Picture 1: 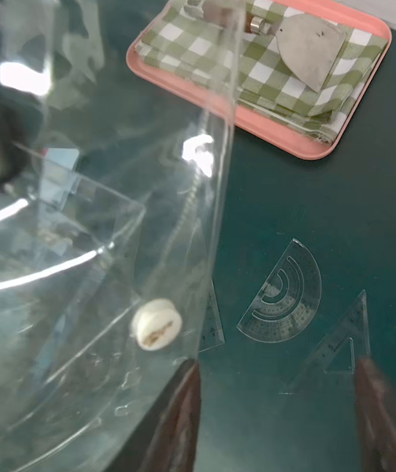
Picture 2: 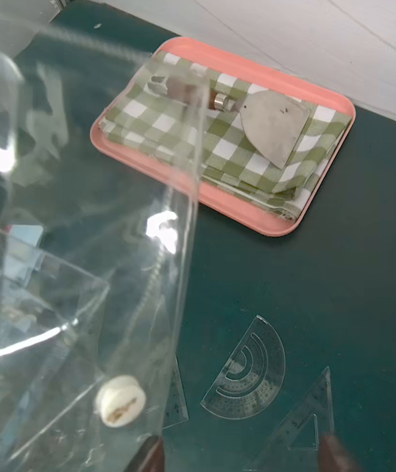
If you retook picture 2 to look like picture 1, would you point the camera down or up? down
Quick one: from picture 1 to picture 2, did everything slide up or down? down
